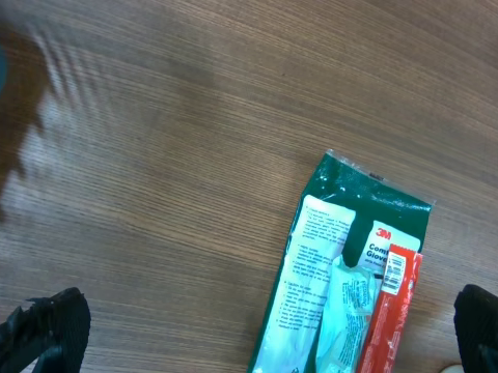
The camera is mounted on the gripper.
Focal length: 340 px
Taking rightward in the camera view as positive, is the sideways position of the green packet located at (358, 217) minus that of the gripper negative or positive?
positive

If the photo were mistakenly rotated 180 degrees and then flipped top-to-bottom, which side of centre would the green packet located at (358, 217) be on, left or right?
left

